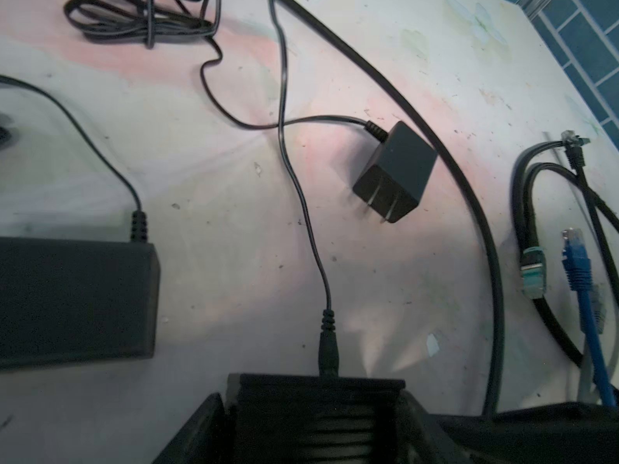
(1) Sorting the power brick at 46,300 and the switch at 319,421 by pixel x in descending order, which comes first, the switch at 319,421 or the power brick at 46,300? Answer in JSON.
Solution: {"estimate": "the switch"}
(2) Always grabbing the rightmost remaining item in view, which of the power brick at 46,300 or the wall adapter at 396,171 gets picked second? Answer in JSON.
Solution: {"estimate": "the power brick"}
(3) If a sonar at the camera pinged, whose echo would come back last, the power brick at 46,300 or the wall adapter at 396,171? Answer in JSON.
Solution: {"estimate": "the wall adapter"}
